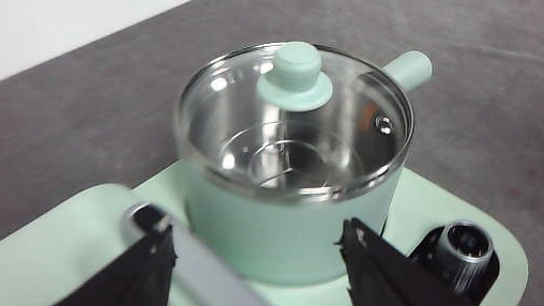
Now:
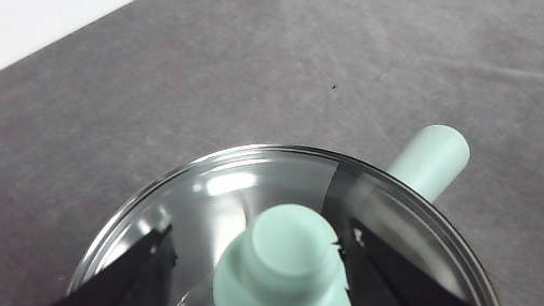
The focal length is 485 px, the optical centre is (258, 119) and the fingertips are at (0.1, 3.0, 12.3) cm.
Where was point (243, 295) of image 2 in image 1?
[272, 87]
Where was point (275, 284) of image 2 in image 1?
[289, 70]
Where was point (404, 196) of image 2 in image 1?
[377, 73]
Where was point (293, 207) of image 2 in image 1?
[302, 42]
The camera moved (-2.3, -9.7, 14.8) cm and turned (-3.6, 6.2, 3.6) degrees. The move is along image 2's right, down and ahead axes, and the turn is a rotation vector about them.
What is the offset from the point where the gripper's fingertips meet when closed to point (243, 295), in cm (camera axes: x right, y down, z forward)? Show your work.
In image 1: (272, 87)
Lens distortion: small
Without the rotation = (272, 87) rotated by (3.6, -6.2, -3.6) degrees = (216, 57)
Parallax in y = 57 - 295 = -238 px
Pixels from centre = 57 - 119 = -62 px
Depth = (focal length * move down - pixels from centre * move ahead) / parallax = (485 * (-9.7) - (-62) * 14.8) / (-238) = (-4704.5 - (-917.6)) / (-238) = -3786.9 / (-238) = 15.9 cm
Right of the camera = (x - centre x) * depth / focal length = (243 - 258) * 15.9 / 485 = -0.5 cm
Down from the camera = (y - centre y) * depth / focal length = (295 - 119) * 15.9 / 485 = 5.8 cm
From the fingertips = (right, down, depth) - fingertips = (-0.5, 5.8, 15.9) - (0.1, 3.0, 12.3) = (-0.6, 2.8, 3.6) cm
If I closed now, would that point be between the fingertips? no
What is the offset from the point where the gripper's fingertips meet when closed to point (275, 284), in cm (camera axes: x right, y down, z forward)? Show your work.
In image 1: (289, 70)
Lens distortion: small
Without the rotation = (289, 70) rotated by (3.6, -6.2, -3.6) degrees = (232, 39)
Parallax in y = 39 - 284 = -245 px
Pixels from centre = 39 - 119 = -80 px
Depth = (focal length * move down - pixels from centre * move ahead) / parallax = (485 * (-9.7) - (-80) * 14.8) / (-245) = (-4704.5 - (-1184)) / (-245) = -3520.5 / (-245) = 14.4 cm
Right of the camera = (x - centre x) * depth / focal length = (275 - 258) * 14.4 / 485 = 0.5 cm
Down from the camera = (y - centre y) * depth / focal length = (284 - 119) * 14.4 / 485 = 4.9 cm
From the fingertips = (right, down, depth) - fingertips = (0.5, 4.9, 14.4) - (0.1, 3.0, 12.3) = (0.4, 1.9, 2.1) cm
If I closed now, would that point be between the fingertips? no
